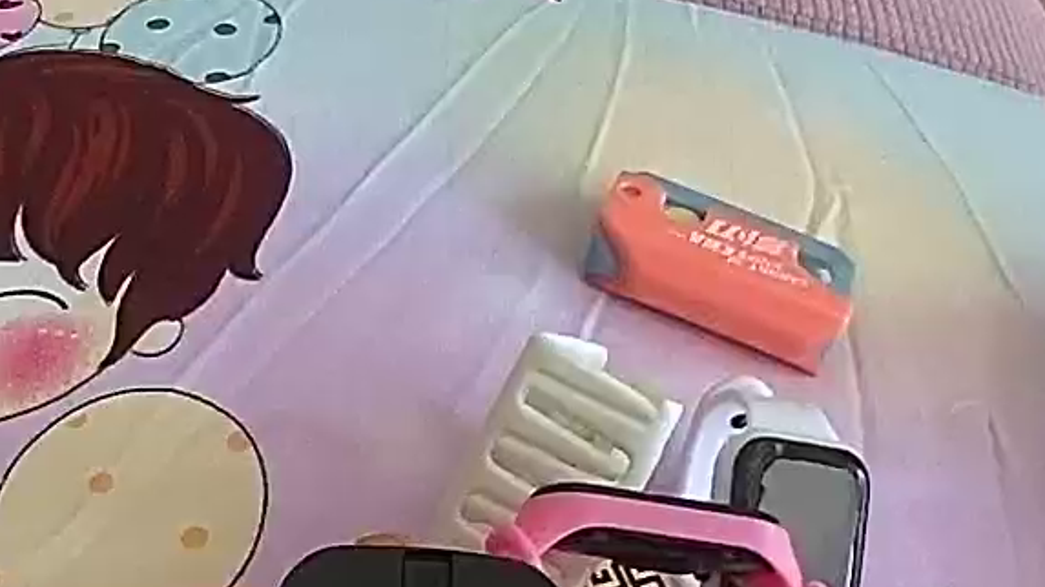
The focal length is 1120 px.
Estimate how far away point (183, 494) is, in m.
0.24
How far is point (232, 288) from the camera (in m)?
0.27
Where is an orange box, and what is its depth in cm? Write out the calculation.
Pixel: (682, 254)
Endpoints: (598, 218), (848, 320)
Size in the image = sqrt((848 - 598)^2 + (320 - 218)^2) = 270 px
Real size: about 6.8 cm
Depth = focal length * real size / size in the image = 1120 * 6.8 / 270 = 28.2 cm
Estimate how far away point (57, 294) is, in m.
0.26
